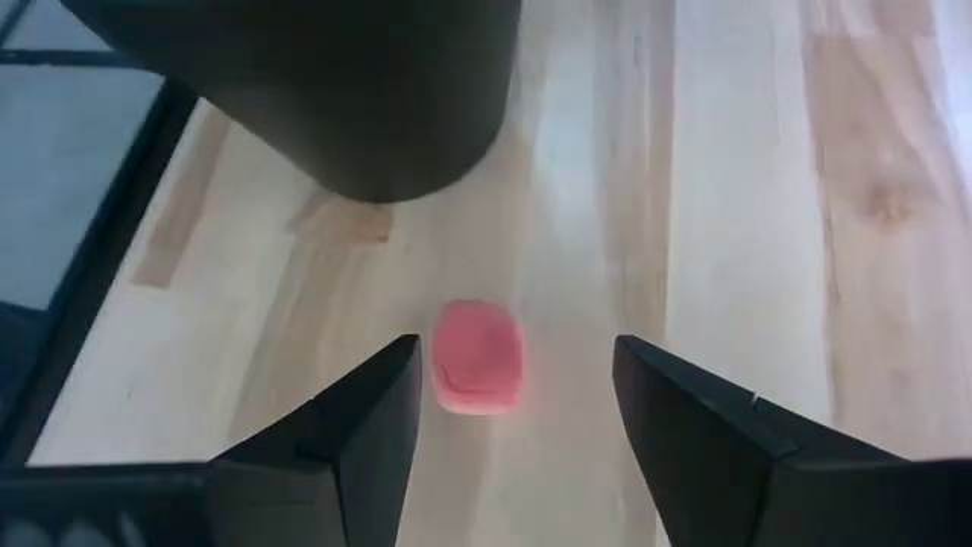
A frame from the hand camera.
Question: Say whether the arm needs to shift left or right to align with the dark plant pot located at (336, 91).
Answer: left

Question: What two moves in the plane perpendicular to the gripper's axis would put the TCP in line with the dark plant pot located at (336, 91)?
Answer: left by 4.6 cm, up by 5.5 cm

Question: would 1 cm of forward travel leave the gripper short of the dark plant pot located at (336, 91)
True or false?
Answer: true

